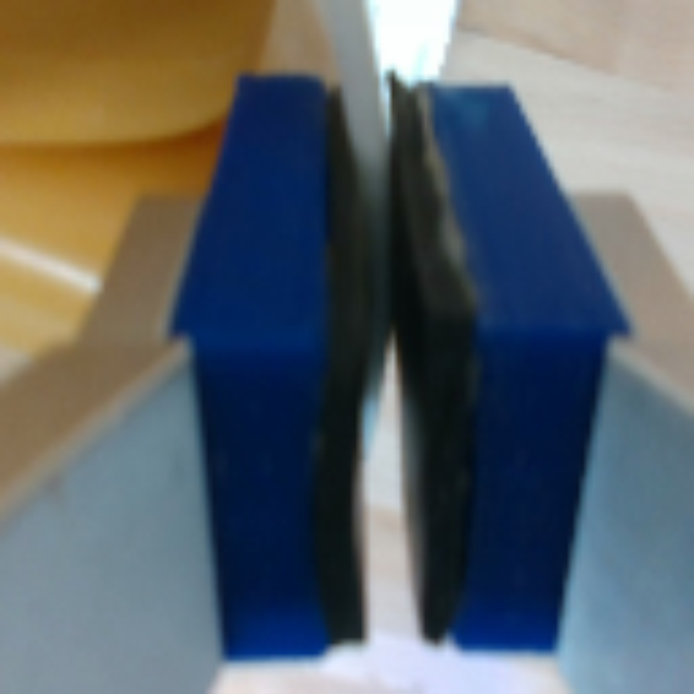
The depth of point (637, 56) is 229 millimeters.
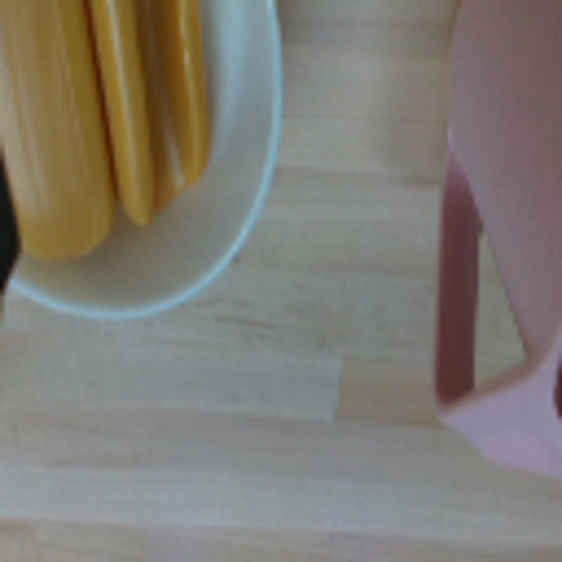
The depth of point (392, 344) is 261 millimeters.
